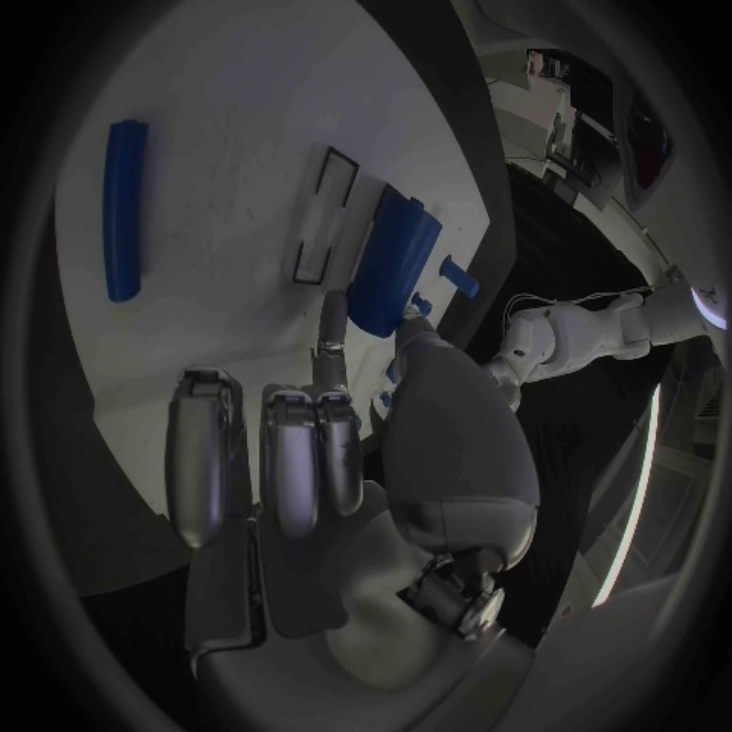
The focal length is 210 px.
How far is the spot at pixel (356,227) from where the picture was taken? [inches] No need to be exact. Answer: 4 inches.
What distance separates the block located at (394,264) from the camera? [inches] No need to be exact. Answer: 4 inches.
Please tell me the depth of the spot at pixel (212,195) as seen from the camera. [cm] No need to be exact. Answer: 6 centimetres.
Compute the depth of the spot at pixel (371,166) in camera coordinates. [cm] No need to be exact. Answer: 10 centimetres.
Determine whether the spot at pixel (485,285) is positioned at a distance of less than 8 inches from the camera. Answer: No.
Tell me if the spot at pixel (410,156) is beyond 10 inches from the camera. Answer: No.
